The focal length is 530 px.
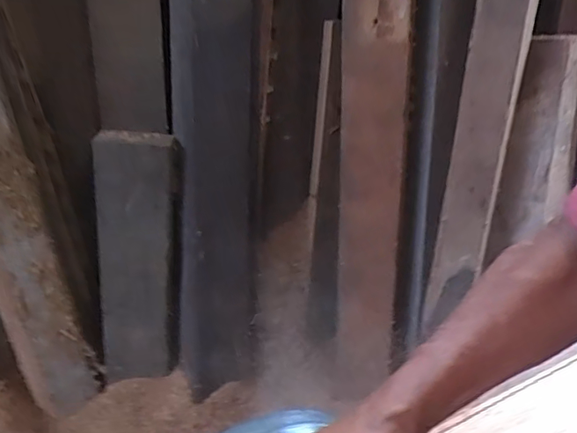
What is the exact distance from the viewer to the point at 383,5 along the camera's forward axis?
87.2 centimetres

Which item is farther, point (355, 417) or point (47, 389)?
point (47, 389)

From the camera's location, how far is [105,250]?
0.922m

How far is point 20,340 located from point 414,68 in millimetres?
839

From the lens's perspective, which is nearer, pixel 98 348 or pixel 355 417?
pixel 355 417

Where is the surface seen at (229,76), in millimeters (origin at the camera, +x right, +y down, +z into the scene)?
(-111, -261, 987)

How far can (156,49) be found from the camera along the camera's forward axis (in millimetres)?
788

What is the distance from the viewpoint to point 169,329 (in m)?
1.023

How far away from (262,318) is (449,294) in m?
0.379

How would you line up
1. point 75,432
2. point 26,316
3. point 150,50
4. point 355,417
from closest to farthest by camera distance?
point 355,417, point 150,50, point 26,316, point 75,432

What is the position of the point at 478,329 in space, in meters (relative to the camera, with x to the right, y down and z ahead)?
(0.137, 0.082, 0.384)

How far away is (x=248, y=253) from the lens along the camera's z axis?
103.0cm

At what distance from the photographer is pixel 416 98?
948 millimetres

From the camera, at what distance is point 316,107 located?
3.684ft

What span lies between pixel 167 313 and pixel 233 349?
16.1 cm

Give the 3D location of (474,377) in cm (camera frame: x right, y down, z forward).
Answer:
(13.5, 11.6, 38.4)

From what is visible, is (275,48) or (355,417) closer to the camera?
(355,417)

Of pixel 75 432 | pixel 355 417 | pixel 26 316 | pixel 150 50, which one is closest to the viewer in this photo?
pixel 355 417

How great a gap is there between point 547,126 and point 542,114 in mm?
22

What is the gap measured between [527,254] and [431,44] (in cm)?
60.9

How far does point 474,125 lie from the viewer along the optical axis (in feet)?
2.791

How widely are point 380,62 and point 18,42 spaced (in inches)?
22.38

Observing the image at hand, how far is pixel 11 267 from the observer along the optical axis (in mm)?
870
